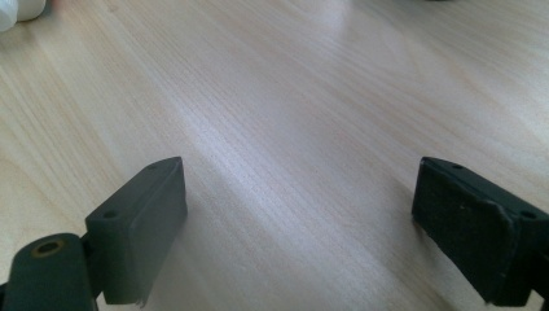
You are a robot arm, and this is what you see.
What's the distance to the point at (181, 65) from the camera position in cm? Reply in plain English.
Roughly 13.8 cm.
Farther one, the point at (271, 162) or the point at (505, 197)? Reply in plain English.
The point at (271, 162) lies farther out.
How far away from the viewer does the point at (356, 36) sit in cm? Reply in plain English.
Maybe 14.7 cm.
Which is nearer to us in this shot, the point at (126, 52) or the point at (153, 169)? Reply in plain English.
The point at (153, 169) is nearer the lens.
